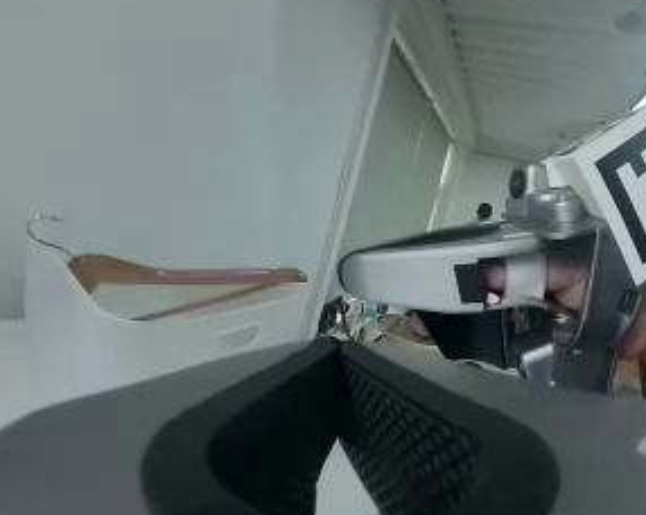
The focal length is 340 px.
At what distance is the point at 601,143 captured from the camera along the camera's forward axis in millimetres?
114

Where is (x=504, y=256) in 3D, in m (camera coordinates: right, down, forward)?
(0.082, 0.002, 0.145)

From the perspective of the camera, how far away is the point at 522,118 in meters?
3.71

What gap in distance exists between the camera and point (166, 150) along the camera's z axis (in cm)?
81.9

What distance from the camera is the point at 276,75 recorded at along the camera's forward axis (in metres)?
1.06

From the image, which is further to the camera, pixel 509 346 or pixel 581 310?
pixel 509 346

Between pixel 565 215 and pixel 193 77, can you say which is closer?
pixel 565 215

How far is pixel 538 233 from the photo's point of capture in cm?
13.6

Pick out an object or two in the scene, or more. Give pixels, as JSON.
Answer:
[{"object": "hanger", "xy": [177, 276]}]

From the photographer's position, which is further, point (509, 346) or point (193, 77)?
point (193, 77)

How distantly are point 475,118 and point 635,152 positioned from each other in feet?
16.46

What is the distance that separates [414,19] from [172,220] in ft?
6.91

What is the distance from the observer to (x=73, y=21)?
0.49 m

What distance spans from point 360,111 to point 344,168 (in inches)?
12.80

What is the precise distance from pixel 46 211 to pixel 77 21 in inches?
15.83

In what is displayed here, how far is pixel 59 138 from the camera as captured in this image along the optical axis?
0.58m

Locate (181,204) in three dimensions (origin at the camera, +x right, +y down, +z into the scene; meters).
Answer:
(-0.404, -0.141, 0.929)

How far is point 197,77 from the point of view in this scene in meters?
0.81
